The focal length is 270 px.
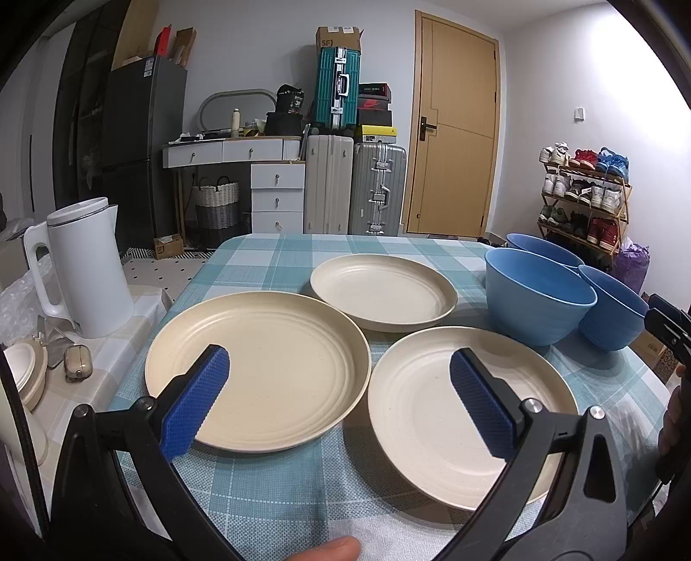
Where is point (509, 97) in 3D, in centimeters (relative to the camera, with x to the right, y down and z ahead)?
(211.9, -213.5, 221.3)

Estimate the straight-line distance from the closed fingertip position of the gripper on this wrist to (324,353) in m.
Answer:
0.166

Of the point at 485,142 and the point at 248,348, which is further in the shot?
the point at 485,142

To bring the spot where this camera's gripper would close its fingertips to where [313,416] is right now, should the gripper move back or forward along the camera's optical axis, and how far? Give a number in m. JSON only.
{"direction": "forward", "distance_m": 0.078}

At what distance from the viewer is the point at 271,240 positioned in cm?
65.7

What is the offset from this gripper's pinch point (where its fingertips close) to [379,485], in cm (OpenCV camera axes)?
(3.2, 13.2, 2.2)

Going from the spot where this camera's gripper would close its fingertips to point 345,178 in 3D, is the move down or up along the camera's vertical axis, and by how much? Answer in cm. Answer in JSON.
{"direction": "up", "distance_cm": 73.2}

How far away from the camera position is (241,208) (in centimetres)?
217.6

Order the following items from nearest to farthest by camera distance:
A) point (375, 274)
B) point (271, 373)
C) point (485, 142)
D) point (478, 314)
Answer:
point (271, 373) < point (478, 314) < point (375, 274) < point (485, 142)

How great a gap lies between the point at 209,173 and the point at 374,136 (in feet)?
5.091

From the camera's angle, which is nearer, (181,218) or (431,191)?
(181,218)

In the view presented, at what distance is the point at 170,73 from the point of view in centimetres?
149.5

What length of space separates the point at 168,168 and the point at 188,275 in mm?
1113

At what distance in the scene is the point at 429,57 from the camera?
6.694ft

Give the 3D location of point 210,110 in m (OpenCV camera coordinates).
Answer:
(-1.223, -1.530, 1.971)

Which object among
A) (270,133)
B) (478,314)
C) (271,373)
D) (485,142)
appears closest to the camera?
(271,373)

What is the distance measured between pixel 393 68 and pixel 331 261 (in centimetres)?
268.5

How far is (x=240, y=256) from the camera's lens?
0.546 m

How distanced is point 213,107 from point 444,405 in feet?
9.018

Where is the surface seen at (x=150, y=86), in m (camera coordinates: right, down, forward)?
(-1.536, -1.503, 1.344)

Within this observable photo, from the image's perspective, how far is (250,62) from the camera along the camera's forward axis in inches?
71.47

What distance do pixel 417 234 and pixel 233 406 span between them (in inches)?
111.16

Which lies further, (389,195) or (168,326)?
(389,195)

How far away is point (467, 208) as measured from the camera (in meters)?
2.752

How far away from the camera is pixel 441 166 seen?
254.4 centimetres

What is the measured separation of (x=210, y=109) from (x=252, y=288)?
2.448 m

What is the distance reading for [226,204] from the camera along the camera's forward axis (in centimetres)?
197.2
